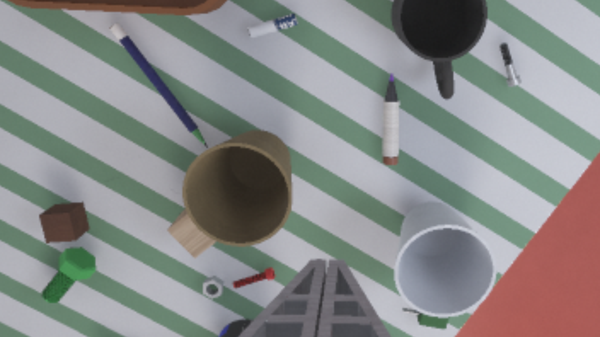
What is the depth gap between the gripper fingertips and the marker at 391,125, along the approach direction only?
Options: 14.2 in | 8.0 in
14.2 in

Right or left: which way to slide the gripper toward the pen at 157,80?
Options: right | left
left

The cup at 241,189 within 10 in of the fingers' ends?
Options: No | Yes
No

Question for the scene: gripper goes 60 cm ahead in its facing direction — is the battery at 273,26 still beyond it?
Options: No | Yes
No

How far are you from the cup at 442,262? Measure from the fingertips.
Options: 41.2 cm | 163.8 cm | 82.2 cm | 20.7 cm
41.2 cm

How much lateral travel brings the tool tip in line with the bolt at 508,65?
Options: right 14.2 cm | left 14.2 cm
right 14.2 cm

